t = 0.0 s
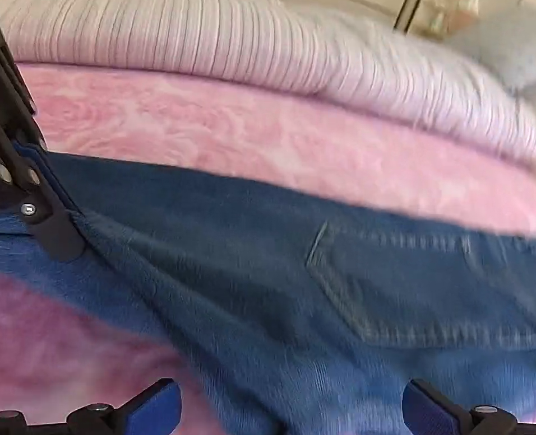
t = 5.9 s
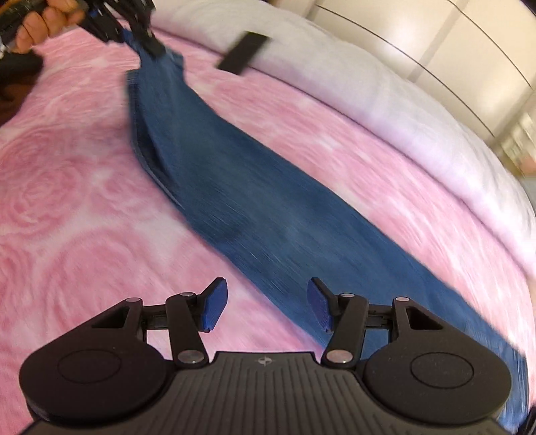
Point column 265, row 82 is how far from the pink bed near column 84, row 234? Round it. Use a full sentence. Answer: The pink bed near column 84, row 234 and point column 265, row 82 sit about 20 inches from each other.
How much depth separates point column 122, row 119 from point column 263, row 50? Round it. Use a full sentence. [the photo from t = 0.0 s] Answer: The range offset of point column 263, row 50 beyond point column 122, row 119 is 7 inches.
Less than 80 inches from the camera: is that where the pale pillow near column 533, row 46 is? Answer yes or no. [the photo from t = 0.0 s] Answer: yes
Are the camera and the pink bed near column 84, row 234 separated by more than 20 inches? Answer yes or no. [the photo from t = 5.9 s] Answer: no
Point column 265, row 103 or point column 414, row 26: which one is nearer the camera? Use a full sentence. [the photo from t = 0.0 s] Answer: Looking at point column 265, row 103 and point column 414, row 26, what sits nearer the lens is point column 265, row 103.
